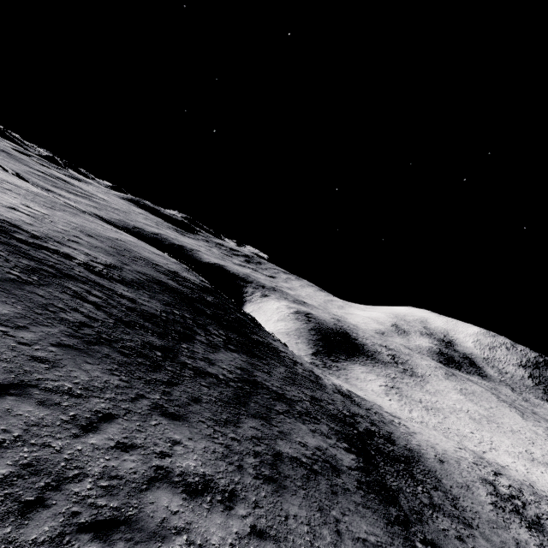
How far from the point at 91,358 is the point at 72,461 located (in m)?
4.09

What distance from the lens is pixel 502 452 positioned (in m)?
48.7

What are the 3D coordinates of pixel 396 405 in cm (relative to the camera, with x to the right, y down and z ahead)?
(2688, 2875, 5994)

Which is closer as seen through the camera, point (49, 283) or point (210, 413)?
point (210, 413)

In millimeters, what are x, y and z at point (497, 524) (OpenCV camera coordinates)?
(16803, 18795, 20562)

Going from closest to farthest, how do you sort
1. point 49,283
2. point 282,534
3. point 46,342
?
point 282,534 → point 46,342 → point 49,283

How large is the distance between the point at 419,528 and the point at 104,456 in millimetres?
15967

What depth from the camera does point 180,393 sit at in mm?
10844

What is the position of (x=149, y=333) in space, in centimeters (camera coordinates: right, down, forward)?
(-624, 298, 1372)

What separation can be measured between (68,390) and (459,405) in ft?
301

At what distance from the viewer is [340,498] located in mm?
11555

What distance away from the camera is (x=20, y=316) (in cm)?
904

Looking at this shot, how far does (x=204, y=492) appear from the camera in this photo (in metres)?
7.31

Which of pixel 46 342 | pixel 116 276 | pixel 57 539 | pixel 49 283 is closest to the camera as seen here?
pixel 57 539

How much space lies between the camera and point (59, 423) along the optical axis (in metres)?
6.50

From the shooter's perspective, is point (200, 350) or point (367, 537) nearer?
point (367, 537)

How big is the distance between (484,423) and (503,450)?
16.1m

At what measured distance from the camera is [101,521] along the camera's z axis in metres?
5.22

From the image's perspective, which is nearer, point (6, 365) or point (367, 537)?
point (6, 365)

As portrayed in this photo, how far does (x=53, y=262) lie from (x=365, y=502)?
63.3 feet

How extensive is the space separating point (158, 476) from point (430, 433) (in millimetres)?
41045

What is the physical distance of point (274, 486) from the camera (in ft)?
31.0

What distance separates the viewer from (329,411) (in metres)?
21.5
